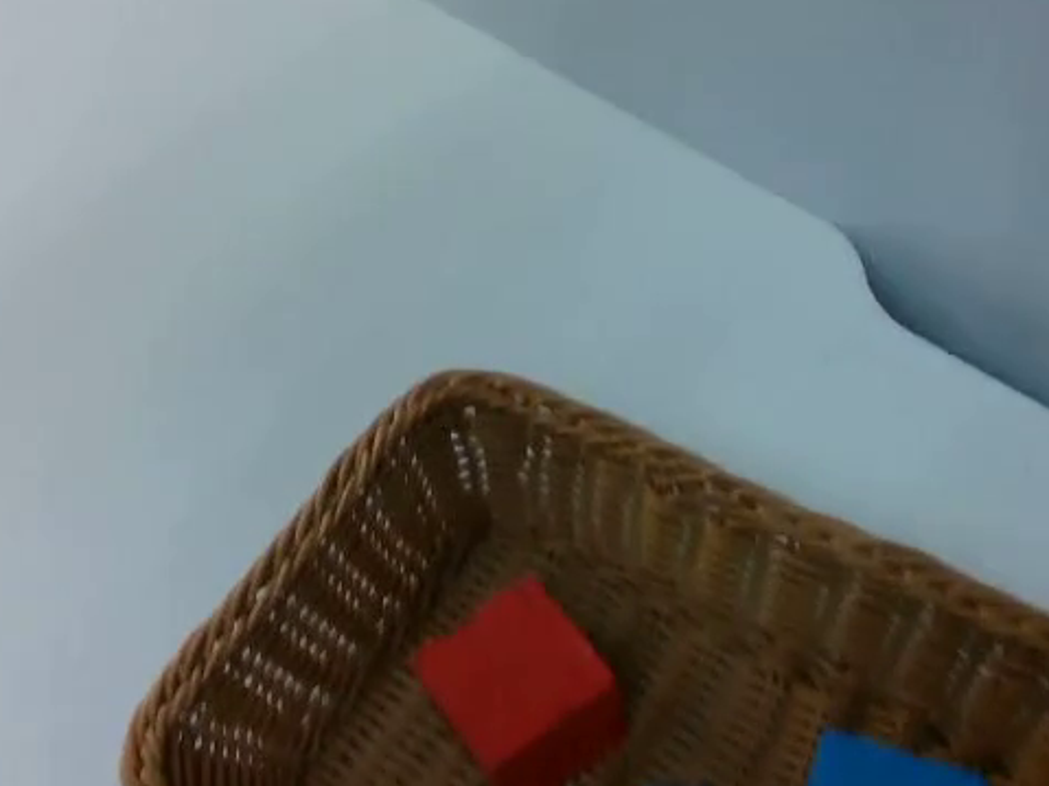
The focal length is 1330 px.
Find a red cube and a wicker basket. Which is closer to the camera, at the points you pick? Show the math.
Red cube: at (522, 686), depth ≈ 41.6 cm
Wicker basket: at (294, 767), depth ≈ 46.0 cm
Comparison: 41.6 < 46.0
Answer: red cube
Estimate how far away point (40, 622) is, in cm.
51.4
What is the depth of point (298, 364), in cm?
56.7
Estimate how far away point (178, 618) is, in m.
0.51
